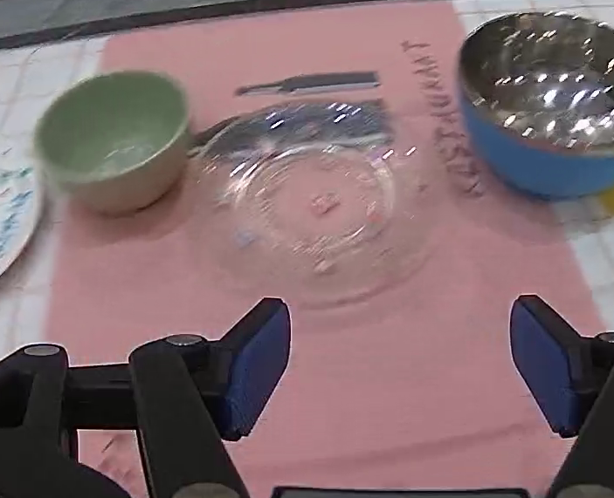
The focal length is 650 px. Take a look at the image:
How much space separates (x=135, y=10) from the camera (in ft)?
4.254

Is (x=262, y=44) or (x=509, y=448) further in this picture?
(x=262, y=44)

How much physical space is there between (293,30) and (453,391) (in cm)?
32.2

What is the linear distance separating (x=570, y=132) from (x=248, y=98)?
0.219m

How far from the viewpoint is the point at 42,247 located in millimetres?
375

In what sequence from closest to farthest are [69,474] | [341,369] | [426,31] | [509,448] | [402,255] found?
[69,474], [509,448], [341,369], [402,255], [426,31]

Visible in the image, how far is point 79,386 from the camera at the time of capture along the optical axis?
9.6 centimetres

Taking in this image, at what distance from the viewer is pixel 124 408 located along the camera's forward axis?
0.097 m

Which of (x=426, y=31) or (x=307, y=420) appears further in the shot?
(x=426, y=31)

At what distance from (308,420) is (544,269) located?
151mm

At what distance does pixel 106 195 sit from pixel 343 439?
0.595ft

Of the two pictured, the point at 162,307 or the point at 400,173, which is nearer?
the point at 162,307

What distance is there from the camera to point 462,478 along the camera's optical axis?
273 mm

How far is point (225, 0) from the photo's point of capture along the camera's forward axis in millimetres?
1291

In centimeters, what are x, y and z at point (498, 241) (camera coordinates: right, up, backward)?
(10.6, 0.3, -35.3)

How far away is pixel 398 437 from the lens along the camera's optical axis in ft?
0.947

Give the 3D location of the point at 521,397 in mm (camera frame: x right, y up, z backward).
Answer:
(100, -73, -294)

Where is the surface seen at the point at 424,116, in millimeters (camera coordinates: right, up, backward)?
(77, 87, -420)

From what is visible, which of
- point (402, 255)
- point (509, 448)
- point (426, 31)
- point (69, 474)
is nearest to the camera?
point (69, 474)

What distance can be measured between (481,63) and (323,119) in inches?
4.43

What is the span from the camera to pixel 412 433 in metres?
0.289

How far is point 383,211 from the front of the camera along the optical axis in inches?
14.67

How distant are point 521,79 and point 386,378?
19.7cm
